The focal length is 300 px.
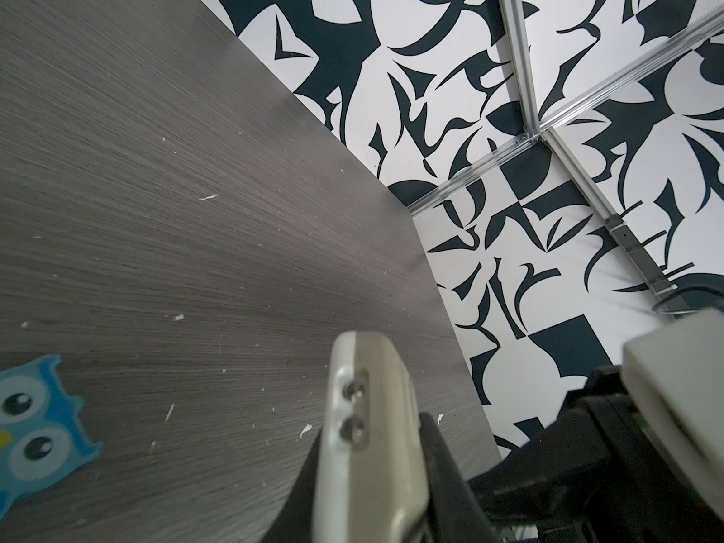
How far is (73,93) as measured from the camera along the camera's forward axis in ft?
0.722

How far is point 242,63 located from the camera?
44.8cm

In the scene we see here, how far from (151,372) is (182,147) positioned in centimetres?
19.1

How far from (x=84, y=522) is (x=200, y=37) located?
45.6cm

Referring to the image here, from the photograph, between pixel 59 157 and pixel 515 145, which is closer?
pixel 59 157

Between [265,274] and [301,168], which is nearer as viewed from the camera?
[265,274]

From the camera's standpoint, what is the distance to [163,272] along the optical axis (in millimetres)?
221

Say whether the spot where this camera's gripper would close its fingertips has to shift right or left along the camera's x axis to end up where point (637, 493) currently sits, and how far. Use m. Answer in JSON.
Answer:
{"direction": "right", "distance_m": 0.094}

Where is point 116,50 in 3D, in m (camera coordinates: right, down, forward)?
(-0.212, -0.179, 0.266)

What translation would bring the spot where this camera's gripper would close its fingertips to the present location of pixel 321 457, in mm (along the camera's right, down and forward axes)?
(-11, -13, -34)

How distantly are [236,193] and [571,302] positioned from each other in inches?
30.27

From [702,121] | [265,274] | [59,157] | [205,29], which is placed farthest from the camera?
[702,121]

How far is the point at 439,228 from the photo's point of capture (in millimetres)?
956

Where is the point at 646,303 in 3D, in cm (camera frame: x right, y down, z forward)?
(62.6, 6.7, 64.3)

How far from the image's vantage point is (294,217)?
0.393 metres

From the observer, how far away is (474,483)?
4.87 inches

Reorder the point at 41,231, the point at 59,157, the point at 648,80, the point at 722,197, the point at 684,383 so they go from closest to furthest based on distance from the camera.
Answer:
1. the point at 684,383
2. the point at 41,231
3. the point at 59,157
4. the point at 722,197
5. the point at 648,80

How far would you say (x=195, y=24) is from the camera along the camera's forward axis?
0.387 metres

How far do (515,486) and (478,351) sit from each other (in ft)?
2.449

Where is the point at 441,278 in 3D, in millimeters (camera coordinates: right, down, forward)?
(245, 18, 915)

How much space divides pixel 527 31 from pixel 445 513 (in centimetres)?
82.6

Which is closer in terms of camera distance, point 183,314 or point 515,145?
point 183,314

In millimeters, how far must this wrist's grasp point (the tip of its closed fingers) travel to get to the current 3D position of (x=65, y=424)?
139

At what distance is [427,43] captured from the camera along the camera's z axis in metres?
0.584

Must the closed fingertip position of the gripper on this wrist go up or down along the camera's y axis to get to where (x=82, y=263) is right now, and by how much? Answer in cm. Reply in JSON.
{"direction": "up", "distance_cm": 5.2}

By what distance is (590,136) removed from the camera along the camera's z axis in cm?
78.2

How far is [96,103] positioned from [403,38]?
0.528 metres
